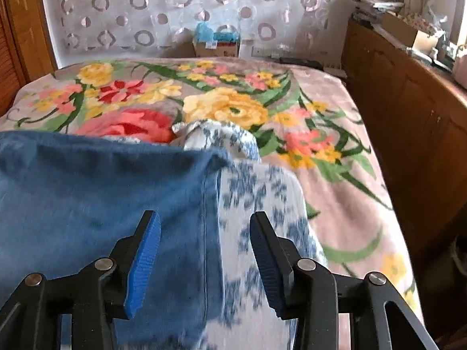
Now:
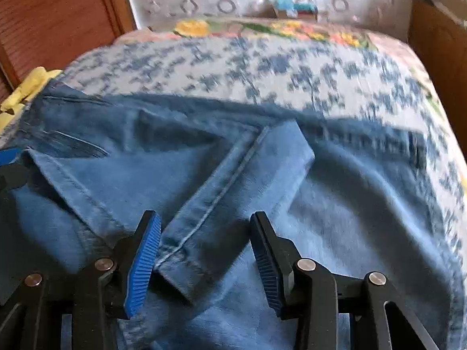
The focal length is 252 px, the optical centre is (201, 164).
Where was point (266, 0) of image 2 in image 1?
[186, 30]
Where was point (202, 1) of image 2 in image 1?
[120, 33]
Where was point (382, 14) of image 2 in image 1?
[312, 41]
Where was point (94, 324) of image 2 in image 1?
on the gripper
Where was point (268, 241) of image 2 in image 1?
on the gripper
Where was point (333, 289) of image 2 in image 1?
on the gripper
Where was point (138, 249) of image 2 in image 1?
on the gripper
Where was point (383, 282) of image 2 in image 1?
on the gripper
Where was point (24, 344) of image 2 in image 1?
on the gripper
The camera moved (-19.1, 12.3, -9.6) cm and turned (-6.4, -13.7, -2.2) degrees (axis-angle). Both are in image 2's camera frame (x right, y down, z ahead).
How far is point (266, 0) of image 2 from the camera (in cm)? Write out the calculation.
Match in image 1: (186, 30)
Lens distortion: too large to triangulate
Depth by eye: about 162.2 cm
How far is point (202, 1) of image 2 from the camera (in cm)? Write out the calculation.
Match in image 1: (120, 33)
Lens distortion: too large to triangulate
Depth by eye: about 175.9 cm
